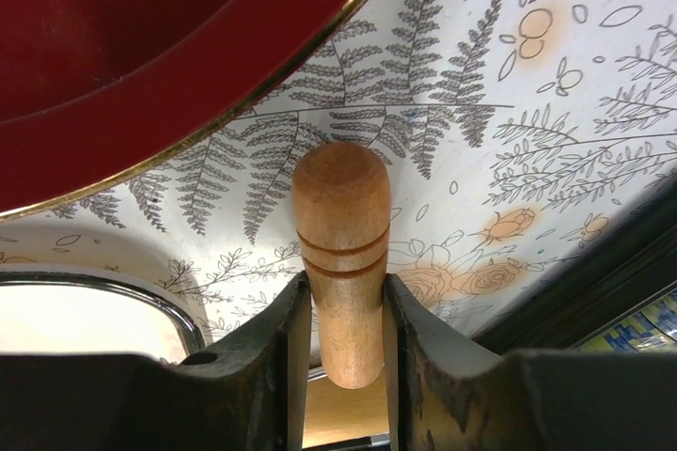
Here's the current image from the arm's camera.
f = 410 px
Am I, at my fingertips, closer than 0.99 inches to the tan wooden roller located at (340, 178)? no
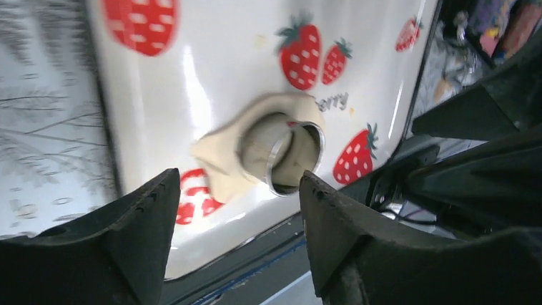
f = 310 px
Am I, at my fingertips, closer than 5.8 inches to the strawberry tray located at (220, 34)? yes
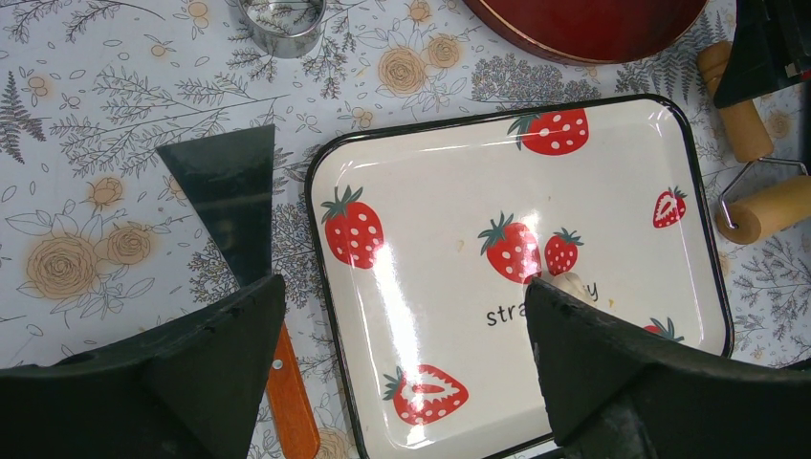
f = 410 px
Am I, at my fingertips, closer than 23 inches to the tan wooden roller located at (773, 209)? yes
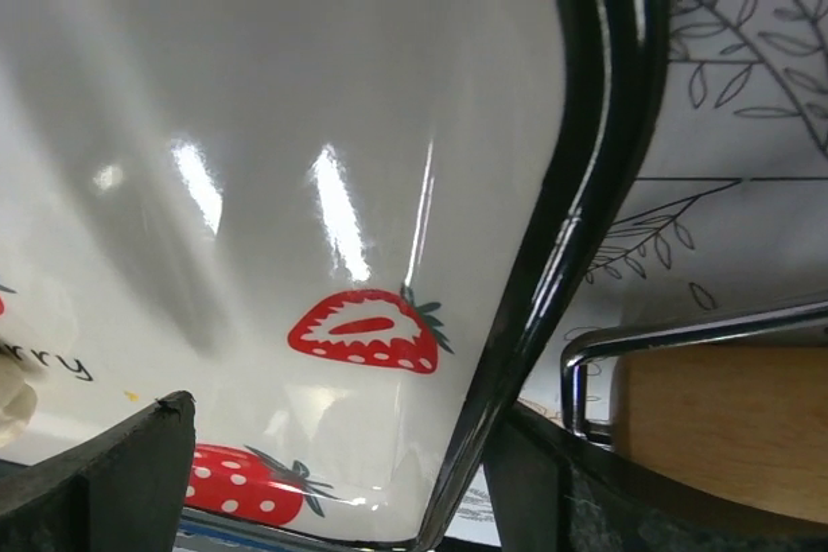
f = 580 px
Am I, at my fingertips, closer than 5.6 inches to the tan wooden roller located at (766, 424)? yes
